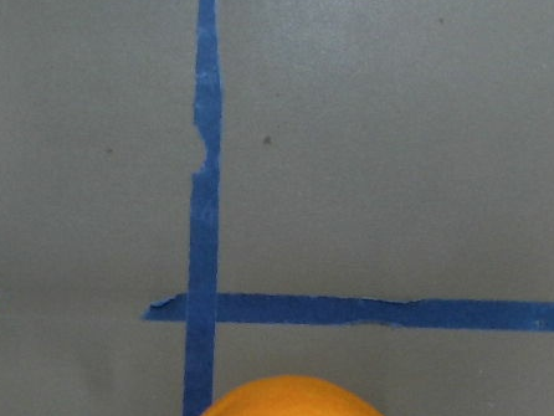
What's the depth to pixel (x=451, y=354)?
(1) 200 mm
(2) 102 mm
(1)
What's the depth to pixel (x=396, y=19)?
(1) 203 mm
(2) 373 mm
(1)
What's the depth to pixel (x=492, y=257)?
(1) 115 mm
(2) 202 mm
(2)
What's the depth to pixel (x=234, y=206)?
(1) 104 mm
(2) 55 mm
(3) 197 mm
(3)
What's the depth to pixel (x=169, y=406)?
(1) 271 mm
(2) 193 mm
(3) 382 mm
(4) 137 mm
(2)
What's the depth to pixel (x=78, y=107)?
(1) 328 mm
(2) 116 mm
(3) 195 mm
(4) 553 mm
(3)
